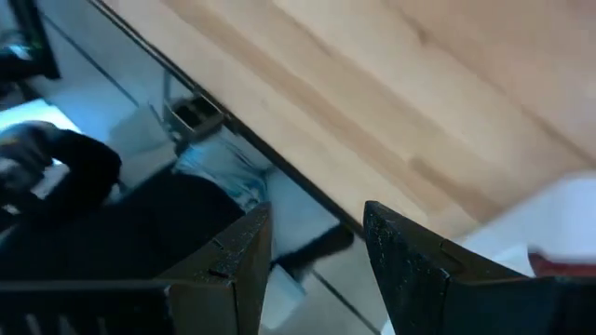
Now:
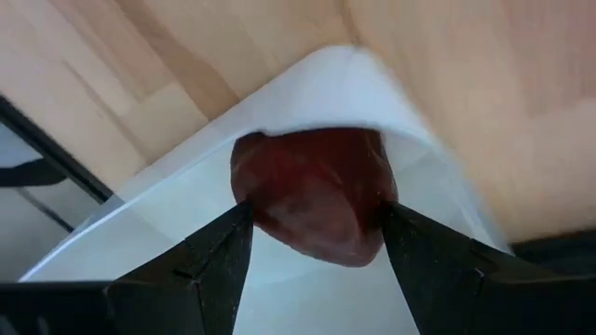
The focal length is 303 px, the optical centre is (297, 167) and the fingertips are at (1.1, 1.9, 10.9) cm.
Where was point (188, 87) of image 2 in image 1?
[463, 204]
